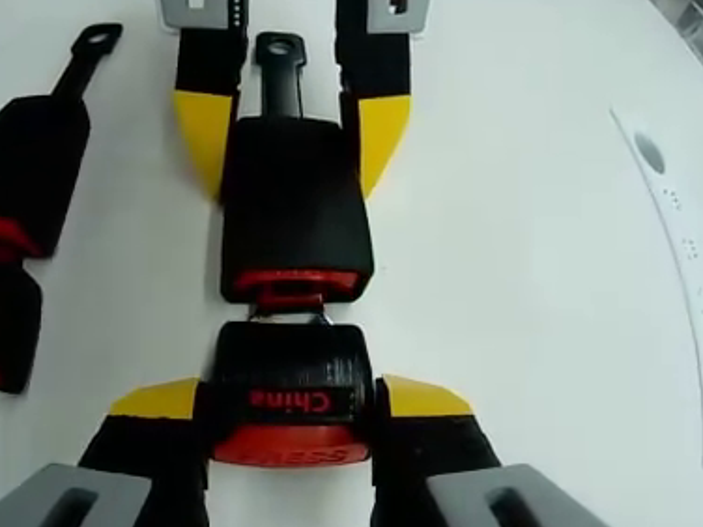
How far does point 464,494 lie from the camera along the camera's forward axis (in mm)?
64

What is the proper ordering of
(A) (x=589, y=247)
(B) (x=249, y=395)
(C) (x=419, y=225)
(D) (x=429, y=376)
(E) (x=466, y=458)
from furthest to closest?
(A) (x=589, y=247) > (C) (x=419, y=225) > (D) (x=429, y=376) > (B) (x=249, y=395) > (E) (x=466, y=458)

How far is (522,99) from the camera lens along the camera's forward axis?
255 millimetres

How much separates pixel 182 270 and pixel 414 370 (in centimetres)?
10.2

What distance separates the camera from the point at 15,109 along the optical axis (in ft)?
0.385

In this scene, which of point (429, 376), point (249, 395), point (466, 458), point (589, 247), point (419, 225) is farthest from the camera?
point (589, 247)

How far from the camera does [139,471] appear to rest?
6.3 centimetres

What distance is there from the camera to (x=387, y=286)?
0.169 meters

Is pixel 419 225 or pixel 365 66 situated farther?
pixel 419 225

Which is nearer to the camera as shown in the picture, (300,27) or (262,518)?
(262,518)

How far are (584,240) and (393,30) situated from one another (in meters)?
0.174

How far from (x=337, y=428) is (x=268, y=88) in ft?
0.489

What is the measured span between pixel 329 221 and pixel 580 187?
19.7 centimetres

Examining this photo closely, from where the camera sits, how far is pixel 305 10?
0.778 feet

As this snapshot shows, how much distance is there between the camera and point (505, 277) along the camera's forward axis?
188 millimetres

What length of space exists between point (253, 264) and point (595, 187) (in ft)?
0.805

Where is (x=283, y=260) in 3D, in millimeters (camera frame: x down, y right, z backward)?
(-1, -22, -127)

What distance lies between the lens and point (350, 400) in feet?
0.382

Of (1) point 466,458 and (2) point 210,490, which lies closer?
(1) point 466,458

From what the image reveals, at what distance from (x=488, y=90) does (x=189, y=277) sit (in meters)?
0.228

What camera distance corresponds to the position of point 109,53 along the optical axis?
179mm

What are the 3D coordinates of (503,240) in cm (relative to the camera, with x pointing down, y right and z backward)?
(-1.0, 8.0, -19.8)

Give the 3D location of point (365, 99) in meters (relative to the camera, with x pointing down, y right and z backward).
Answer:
(-0.060, 0.007, -0.139)
